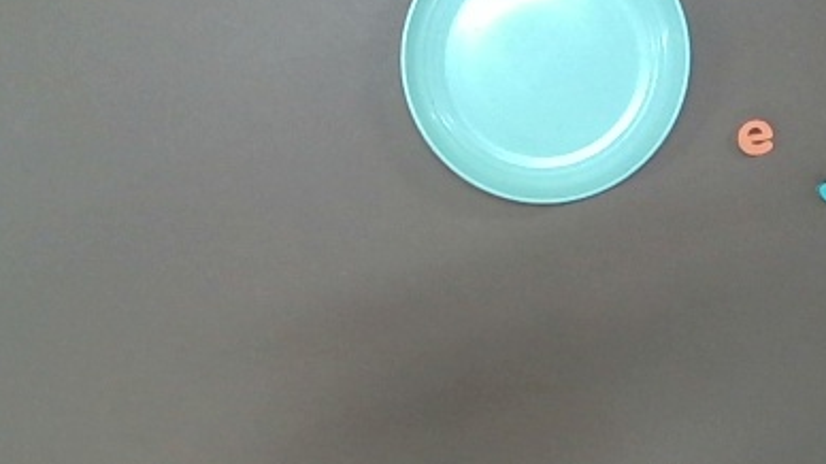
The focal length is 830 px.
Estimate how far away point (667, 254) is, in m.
0.61
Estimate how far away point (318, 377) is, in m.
0.62
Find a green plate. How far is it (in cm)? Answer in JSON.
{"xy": [548, 60], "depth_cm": 58.2}
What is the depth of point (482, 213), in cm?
60.3
